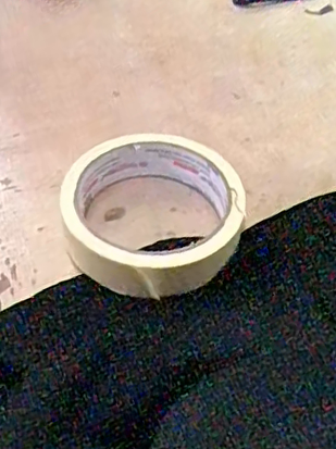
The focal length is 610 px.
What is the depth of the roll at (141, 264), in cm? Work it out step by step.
Edge pixels: (60, 216), (245, 216)
Actual size: about 9.8 cm
Size in pixels = 245 - 60 = 185 px
Depth = focal length * actual size / size in pixels = 610 * 9.8 / 185 = 32.3 cm
